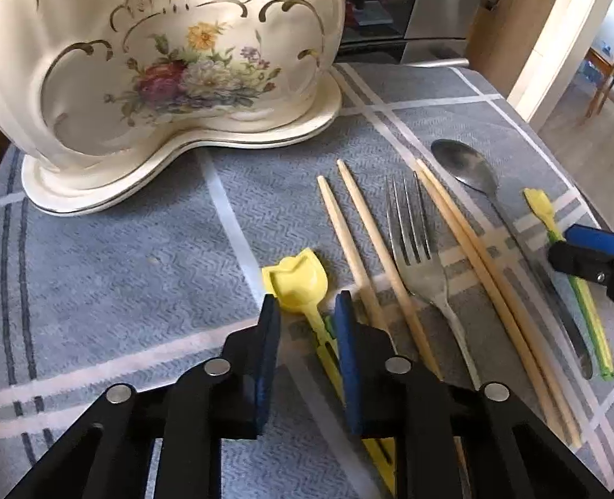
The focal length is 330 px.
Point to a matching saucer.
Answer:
(122, 181)

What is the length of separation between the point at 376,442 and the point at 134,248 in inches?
5.17

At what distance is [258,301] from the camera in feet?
0.436

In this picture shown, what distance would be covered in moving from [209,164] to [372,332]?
121mm

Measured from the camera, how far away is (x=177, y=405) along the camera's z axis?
64 mm

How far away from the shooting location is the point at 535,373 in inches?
4.88

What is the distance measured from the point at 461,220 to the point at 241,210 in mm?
116

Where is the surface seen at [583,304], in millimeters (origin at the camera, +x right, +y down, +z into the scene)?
(167, 38, 144)

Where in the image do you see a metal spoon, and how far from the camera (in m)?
(463, 165), 0.188 m

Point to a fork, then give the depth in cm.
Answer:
[411, 235], 15.7 cm

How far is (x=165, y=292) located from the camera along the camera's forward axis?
0.422 ft

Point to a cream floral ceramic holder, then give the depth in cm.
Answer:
[147,48], 8.6 cm

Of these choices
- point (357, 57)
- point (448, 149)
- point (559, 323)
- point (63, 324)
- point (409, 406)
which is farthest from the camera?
point (357, 57)

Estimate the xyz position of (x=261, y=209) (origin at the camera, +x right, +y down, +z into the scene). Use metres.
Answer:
(-0.022, -0.019, 0.155)

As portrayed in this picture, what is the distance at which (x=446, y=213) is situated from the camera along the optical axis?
0.544 feet

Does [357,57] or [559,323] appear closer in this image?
[559,323]

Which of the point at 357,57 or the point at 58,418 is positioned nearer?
the point at 58,418

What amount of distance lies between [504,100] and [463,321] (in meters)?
0.233

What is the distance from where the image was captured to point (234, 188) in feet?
0.522

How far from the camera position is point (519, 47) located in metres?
0.713

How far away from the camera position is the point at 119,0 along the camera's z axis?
0.216 feet
